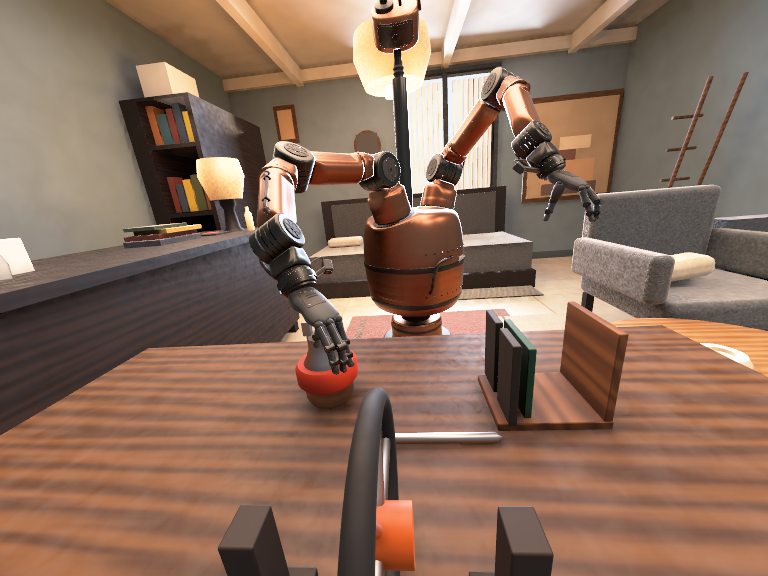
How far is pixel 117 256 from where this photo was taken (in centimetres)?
136.6

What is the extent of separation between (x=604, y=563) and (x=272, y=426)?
0.50 metres

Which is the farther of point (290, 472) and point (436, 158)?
point (436, 158)

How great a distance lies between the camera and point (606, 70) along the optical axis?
4159 mm

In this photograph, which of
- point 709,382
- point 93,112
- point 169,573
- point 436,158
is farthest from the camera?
point 93,112

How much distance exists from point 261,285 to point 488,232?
360.2 centimetres

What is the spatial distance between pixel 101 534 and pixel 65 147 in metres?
3.27

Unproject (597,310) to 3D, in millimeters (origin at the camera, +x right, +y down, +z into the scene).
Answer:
(2082, 219, 2804)

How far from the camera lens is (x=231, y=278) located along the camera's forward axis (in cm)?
184.3

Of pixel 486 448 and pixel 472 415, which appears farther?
pixel 472 415

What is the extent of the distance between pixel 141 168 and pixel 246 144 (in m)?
1.19

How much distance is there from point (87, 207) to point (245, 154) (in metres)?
1.70

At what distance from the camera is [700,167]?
10.546ft

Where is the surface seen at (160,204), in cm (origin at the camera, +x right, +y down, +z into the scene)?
(-232.3, -86.8, 298.9)

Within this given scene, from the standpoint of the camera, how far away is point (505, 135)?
4.49 metres

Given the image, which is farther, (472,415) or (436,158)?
(436,158)

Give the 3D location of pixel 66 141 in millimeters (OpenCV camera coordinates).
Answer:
(-2562, -1182, 2320)

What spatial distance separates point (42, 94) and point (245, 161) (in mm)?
1647

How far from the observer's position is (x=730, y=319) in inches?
60.70

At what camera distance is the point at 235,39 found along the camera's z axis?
348.8cm

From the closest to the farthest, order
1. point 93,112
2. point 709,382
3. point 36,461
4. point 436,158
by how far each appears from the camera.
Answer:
point 36,461
point 709,382
point 436,158
point 93,112

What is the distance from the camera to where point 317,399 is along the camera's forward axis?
0.56 metres

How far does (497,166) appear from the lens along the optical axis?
4.63m
